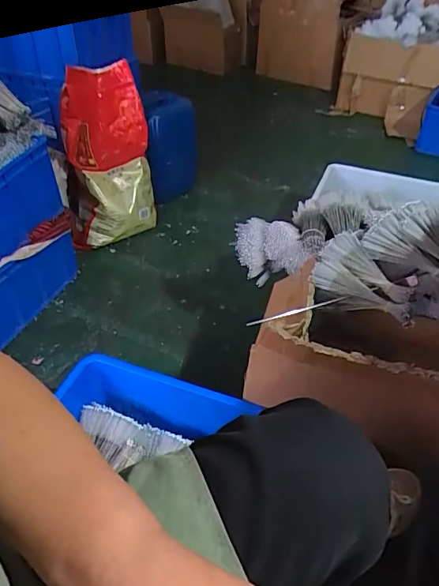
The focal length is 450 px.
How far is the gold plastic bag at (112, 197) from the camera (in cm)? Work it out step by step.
Edge pixels: (144, 157), (77, 247)
Actual size: about 40.2 cm
Size in pixels = sqrt((144 - 77)^2 + (247 - 157)^2) = 112 px
Depth = focal length * actual size / size in pixels = 450 * 40.2 / 112 = 161.5 cm
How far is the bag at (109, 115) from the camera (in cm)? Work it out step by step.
Edge pixels: (103, 67), (103, 172)
Actual size: about 34.8 cm
Size in pixels = 172 - 67 = 105 px
Depth = focal length * actual size / size in pixels = 450 * 34.8 / 105 = 149.1 cm
